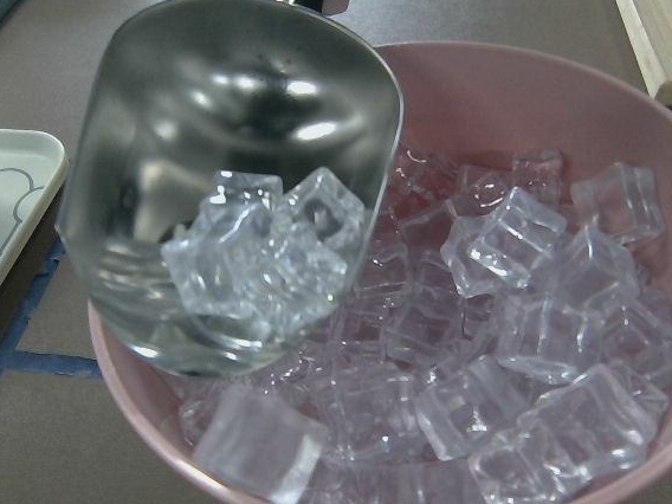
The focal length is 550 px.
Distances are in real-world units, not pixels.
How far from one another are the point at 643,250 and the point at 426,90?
108 mm

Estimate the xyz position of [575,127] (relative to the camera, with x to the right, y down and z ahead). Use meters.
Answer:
(0.098, -0.051, 0.226)

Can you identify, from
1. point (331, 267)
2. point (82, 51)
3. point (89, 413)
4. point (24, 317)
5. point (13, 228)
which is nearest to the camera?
point (331, 267)

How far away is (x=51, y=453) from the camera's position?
234 millimetres

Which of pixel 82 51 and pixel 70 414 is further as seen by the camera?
pixel 82 51

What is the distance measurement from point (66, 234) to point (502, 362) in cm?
14.2

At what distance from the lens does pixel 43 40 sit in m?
0.436

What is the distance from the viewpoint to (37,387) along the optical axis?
0.254m

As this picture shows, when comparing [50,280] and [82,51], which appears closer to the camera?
[50,280]

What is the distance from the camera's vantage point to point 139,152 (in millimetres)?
192

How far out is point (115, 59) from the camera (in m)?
0.187

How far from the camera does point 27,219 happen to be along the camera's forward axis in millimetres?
305

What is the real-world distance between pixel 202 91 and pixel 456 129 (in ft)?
0.364

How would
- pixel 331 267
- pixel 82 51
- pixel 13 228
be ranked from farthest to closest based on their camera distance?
pixel 82 51, pixel 13 228, pixel 331 267

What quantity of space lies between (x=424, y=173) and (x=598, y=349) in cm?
11.1

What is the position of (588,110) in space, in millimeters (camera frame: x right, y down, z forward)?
(100, -56, 219)

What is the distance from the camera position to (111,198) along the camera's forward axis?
0.592 feet

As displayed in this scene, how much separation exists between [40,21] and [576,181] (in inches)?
17.23

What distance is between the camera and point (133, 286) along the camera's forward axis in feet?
0.551

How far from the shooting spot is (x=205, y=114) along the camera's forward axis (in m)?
0.208

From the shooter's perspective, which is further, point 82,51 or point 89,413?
point 82,51

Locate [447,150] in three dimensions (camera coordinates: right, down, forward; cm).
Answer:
(5.1, -4.6, 25.3)

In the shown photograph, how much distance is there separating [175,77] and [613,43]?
33.3 cm
